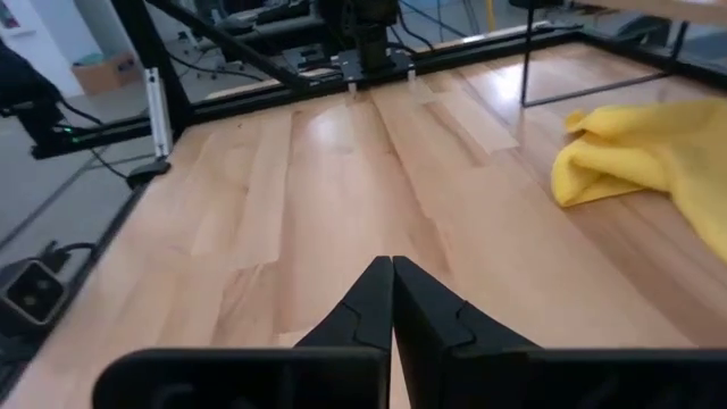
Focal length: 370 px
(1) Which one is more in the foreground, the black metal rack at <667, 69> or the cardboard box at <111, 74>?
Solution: The black metal rack
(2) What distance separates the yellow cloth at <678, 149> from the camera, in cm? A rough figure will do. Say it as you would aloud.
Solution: Thirty-one centimetres
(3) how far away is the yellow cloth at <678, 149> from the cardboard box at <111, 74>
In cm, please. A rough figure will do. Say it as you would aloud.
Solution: Four hundred forty-two centimetres
